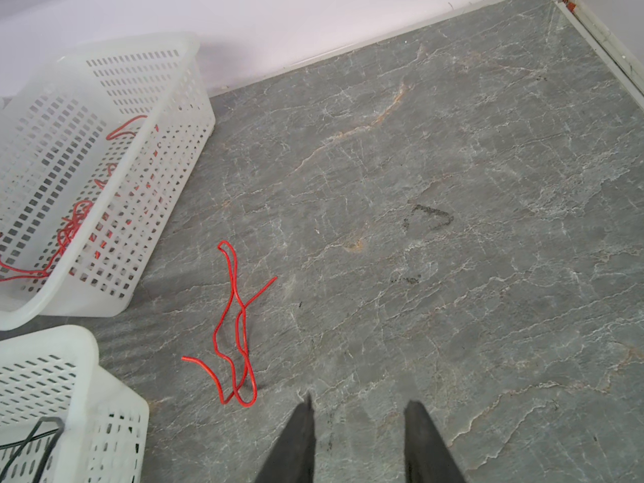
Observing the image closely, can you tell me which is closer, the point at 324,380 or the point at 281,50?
the point at 324,380

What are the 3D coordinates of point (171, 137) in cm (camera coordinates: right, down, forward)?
(-17.1, -11.4, 41.1)

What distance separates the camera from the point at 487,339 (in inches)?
10.44

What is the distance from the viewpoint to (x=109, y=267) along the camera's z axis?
361mm

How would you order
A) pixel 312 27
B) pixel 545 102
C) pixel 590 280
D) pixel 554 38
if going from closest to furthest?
pixel 590 280 < pixel 545 102 < pixel 554 38 < pixel 312 27

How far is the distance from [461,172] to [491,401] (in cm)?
20.2

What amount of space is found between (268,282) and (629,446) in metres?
0.309

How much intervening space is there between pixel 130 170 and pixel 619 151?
18.75 inches

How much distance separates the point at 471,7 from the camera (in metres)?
0.468

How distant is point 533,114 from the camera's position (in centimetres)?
34.2

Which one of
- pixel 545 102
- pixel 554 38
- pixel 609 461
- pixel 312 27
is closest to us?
pixel 609 461

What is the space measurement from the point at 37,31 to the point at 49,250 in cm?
28.4

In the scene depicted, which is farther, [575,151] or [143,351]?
[143,351]

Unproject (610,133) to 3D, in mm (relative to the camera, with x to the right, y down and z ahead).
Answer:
(285, -99, 304)

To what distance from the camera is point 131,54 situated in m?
0.477

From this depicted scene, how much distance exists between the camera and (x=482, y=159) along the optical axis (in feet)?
1.111

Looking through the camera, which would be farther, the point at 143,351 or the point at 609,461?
the point at 143,351

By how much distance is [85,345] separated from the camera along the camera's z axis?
0.849 feet

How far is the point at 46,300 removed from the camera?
0.293 metres

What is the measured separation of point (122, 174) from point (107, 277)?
0.098 meters

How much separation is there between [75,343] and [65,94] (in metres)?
0.418

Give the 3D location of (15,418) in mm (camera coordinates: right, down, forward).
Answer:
(-278, 151, 353)

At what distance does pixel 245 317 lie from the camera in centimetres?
34.8
